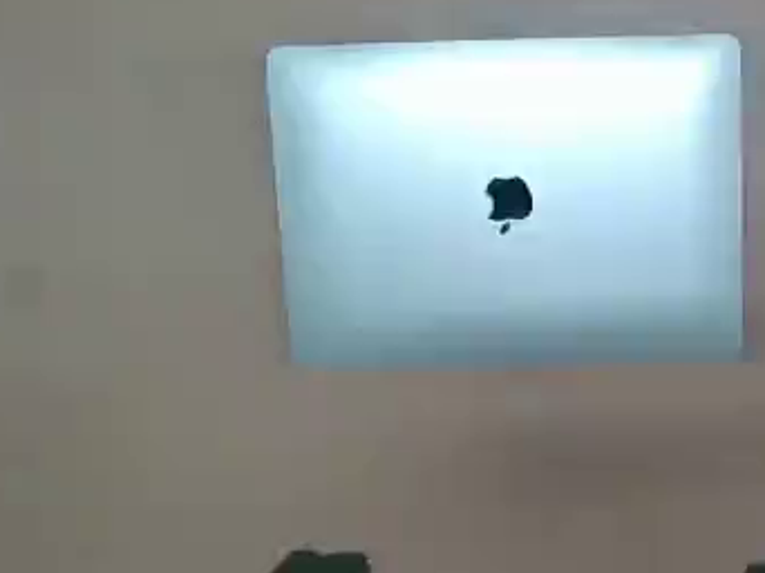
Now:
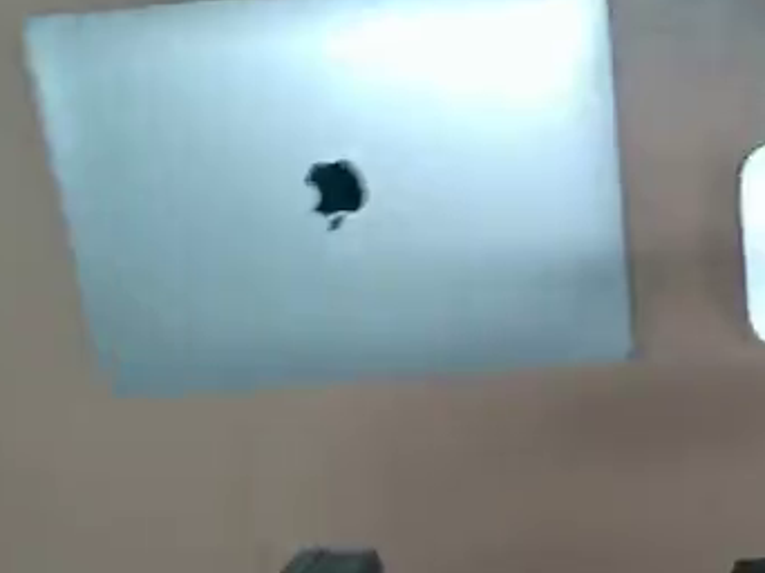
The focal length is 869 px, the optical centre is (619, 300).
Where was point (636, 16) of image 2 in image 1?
[762, 74]
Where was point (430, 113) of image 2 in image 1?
[591, 142]
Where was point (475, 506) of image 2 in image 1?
[597, 475]
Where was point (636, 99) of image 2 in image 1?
[757, 140]
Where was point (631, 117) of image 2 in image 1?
[753, 154]
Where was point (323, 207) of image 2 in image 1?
[495, 214]
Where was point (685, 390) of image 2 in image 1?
out of view
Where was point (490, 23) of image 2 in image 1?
[646, 72]
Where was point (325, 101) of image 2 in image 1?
[506, 128]
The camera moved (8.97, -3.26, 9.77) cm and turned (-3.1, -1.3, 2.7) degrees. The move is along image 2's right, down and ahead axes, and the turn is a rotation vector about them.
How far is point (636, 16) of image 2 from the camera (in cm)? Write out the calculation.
Match in image 1: (762, 74)
Lens distortion: small
Without the rotation = (762, 74) rotated by (3.1, 1.3, -2.7) degrees = (773, 15)
Disparity in x = 773 - 636 = 137 px
Pixels from centre = 773 - 619 = 154 px
Depth = (focal length * move right - pixels from centre * move ahead) / disparity = (869 * 8.97 - 154 * 9.77) / 137 = (7794.93 - 1504.58) / 137 = 6290.35 / 137 = 45.9 cm
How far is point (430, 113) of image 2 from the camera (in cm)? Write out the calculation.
Match in image 1: (591, 142)
Lens distortion: small
Without the rotation = (591, 142) rotated by (3.1, 1.3, -2.7) degrees = (602, 94)
Disparity in x = 602 - 430 = 172 px
Pixels from centre = 602 - 619 = -17 px
Depth = (focal length * move right - pixels from centre * move ahead) / disparity = (869 * 8.97 - (-17) * 9.77) / 172 = (7794.93 - (-166.09)) / 172 = 7961.02 / 172 = 46.3 cm
